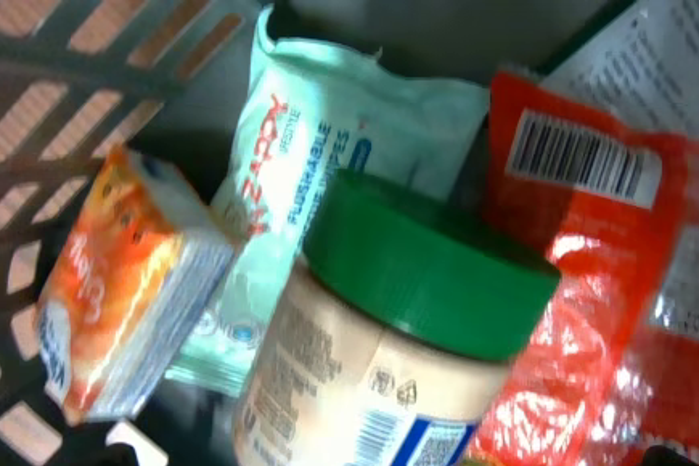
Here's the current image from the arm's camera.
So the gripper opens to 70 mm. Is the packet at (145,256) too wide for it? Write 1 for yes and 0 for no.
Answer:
0
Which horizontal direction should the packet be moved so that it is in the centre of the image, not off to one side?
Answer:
right
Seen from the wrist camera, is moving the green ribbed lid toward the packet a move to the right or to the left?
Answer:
left
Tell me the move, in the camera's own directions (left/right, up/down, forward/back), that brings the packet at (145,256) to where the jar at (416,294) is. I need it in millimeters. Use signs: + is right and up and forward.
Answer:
(73, -10, -32)
